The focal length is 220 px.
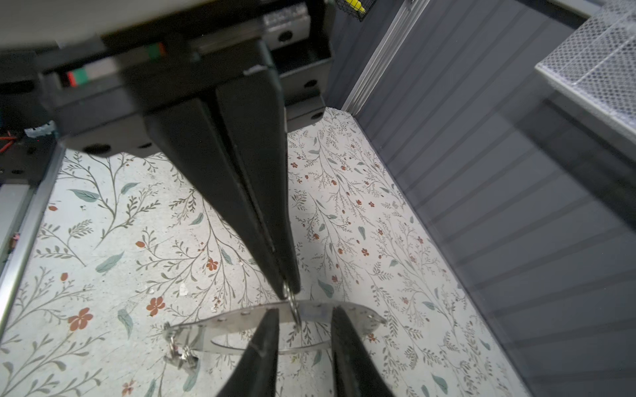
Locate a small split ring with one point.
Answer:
(292, 306)

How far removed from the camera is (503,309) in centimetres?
48.1

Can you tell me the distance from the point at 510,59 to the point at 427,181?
11.71 inches

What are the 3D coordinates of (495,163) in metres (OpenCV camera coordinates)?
(0.423, -0.062, 0.497)

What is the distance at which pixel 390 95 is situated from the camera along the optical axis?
2.434 ft

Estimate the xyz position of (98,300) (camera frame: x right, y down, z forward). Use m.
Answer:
(-0.224, 0.109, 0.240)

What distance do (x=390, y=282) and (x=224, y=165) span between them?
43.7 cm

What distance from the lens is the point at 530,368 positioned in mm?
445

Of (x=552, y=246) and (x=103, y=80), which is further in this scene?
(x=552, y=246)

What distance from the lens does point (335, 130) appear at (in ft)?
2.305

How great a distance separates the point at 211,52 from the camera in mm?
72

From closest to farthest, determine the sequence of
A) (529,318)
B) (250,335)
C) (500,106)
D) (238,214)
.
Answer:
(238,214) < (250,335) < (529,318) < (500,106)

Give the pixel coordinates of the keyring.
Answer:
[224, 321]

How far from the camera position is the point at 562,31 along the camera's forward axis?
0.413 m

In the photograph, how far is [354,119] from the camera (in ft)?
2.758

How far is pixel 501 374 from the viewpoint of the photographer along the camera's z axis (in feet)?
1.358

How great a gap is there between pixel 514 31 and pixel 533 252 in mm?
431

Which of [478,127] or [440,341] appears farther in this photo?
[478,127]

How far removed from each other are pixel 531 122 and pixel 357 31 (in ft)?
1.614
